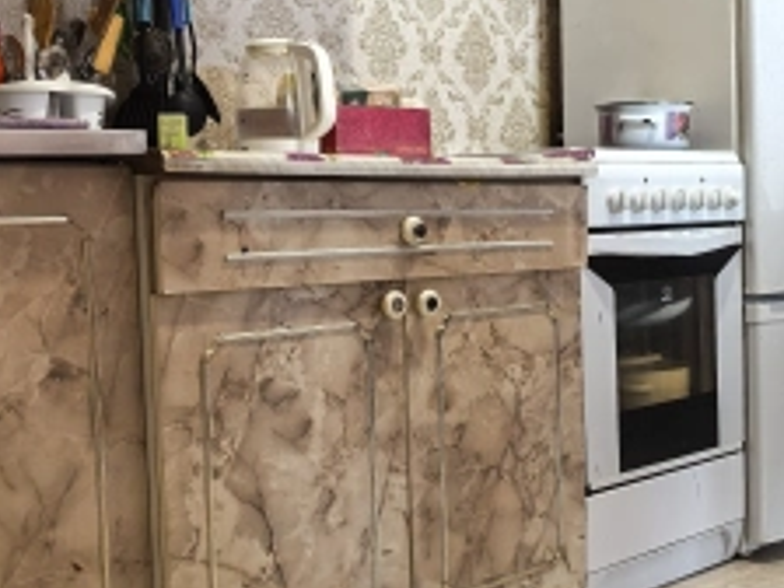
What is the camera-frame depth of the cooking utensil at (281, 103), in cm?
191.3
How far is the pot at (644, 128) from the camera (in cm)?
242.6
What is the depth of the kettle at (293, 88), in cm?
191.3
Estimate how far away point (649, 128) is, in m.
2.364
